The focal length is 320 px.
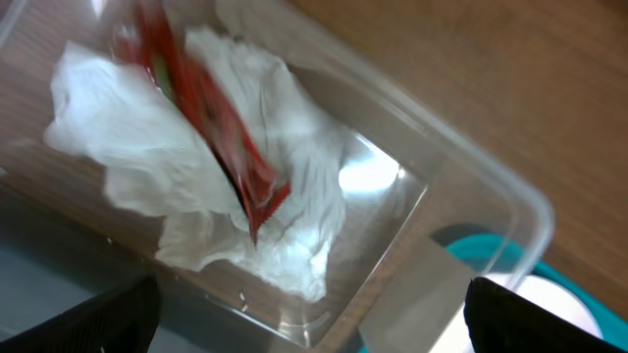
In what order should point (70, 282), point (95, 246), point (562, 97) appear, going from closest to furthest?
point (70, 282), point (95, 246), point (562, 97)

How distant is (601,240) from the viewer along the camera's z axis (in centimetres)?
26.8

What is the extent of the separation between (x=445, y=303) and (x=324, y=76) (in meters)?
0.165

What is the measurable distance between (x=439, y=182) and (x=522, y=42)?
123 millimetres

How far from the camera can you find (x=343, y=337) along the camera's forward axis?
0.255 metres

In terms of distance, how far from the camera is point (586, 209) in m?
0.263

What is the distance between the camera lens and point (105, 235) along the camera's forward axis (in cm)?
22.5

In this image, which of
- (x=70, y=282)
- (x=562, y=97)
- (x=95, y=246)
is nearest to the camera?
(x=70, y=282)

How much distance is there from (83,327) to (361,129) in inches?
7.93

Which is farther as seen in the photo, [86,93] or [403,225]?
[403,225]

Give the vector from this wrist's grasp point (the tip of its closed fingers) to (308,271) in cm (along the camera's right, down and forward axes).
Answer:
(-0.4, 3.5, 14.0)

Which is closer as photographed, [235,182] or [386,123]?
[235,182]

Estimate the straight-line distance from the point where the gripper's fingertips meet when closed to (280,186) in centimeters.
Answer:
13.1

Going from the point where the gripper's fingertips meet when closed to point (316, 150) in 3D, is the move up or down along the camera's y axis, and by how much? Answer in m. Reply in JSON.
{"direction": "up", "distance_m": 0.053}

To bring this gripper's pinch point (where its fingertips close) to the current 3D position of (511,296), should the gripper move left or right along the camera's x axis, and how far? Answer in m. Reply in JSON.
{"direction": "right", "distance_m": 0.049}

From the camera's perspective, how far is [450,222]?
0.826 feet

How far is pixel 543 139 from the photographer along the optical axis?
25.1 centimetres

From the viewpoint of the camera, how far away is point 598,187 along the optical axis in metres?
0.261

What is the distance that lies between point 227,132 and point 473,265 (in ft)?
0.675

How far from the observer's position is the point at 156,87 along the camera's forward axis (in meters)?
0.196

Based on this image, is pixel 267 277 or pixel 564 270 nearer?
pixel 267 277

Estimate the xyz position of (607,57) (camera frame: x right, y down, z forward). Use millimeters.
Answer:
(229, -95, 247)

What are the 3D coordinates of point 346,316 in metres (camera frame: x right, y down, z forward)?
(0.026, 0.110, 0.254)

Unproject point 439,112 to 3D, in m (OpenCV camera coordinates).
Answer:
(0.094, -0.050, 0.241)

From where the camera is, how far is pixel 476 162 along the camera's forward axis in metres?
0.248

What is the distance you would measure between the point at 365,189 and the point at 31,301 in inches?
8.20

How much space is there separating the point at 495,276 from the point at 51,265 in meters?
0.305
